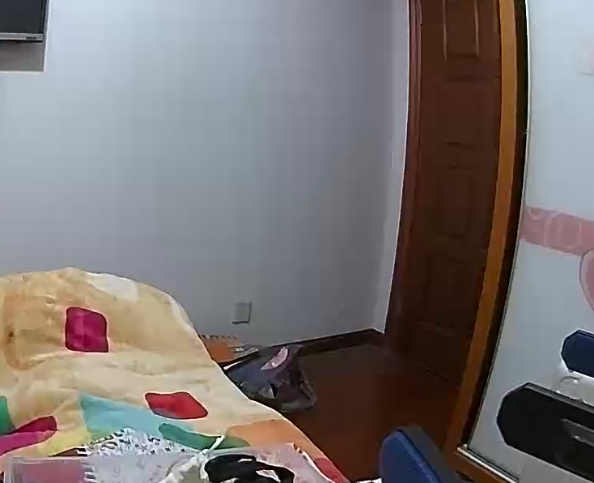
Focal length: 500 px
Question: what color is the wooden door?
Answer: the door is a dark reddish brown.

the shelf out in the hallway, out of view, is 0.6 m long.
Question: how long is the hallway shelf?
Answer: the hallway shelf is 0.6 m long.

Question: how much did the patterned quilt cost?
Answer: i can't tell the quilt's price from a photo.

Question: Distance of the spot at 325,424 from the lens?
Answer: 175 centimetres.

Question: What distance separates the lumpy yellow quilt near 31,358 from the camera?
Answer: 73 centimetres.

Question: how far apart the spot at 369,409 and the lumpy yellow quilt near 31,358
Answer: 149 centimetres.

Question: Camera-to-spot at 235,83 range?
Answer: 189 centimetres.

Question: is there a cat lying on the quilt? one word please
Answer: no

